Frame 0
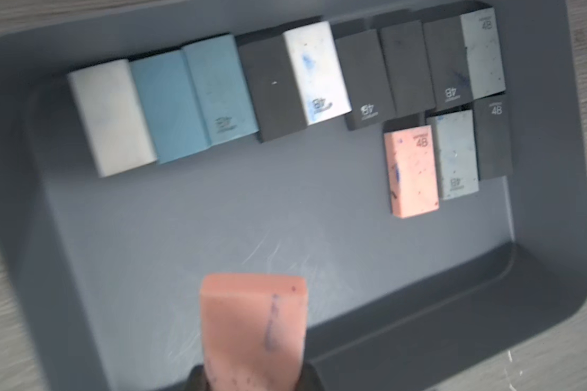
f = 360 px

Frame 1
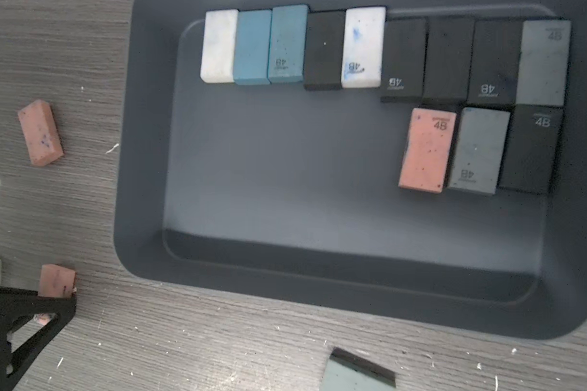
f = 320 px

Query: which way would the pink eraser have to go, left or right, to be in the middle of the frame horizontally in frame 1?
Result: left
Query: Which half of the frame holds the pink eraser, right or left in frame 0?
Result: right
